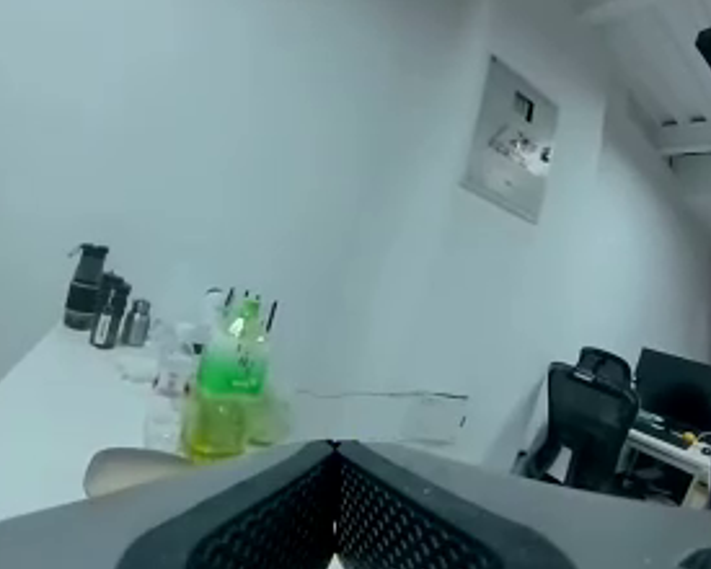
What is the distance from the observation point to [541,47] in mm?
1515

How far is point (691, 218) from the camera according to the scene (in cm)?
299.7

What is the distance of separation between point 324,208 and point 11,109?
1.12 m

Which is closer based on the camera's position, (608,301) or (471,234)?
(471,234)

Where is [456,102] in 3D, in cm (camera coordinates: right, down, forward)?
(40.2, -71.2, 142.0)

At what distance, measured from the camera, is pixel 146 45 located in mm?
1043

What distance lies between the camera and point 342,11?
4.301 ft

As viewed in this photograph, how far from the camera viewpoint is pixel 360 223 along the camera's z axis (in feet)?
4.86

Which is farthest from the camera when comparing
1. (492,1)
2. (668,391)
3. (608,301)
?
(608,301)

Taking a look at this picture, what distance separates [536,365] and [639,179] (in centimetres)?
177.8

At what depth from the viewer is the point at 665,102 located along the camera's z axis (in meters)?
2.23

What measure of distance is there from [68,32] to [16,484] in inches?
51.05

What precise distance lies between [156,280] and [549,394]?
1827mm

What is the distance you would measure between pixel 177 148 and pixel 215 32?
17.11 inches

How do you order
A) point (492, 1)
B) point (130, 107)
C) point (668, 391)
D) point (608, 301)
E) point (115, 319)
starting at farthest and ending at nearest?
point (608, 301), point (668, 391), point (492, 1), point (130, 107), point (115, 319)

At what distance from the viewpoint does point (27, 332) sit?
1.03 m

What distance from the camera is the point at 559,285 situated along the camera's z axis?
1.74m

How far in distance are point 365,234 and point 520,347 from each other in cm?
86.3

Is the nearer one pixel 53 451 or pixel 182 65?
pixel 53 451

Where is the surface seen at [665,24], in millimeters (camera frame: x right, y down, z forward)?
(1754, -1410, 1596)

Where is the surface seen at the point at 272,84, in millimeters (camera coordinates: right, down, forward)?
(-287, -706, 1251)

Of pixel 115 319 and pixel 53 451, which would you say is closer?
pixel 53 451

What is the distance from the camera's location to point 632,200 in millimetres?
2388
